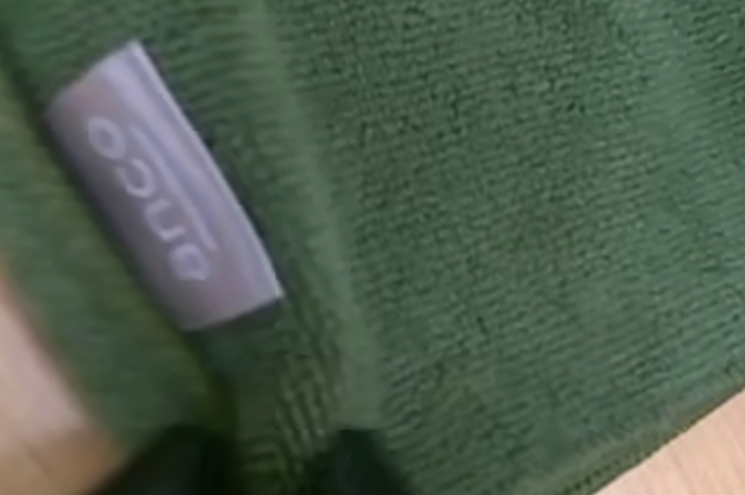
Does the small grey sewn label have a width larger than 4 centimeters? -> No
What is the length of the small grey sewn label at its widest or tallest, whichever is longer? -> 3.6 centimeters
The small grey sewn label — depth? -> 11.3 centimeters
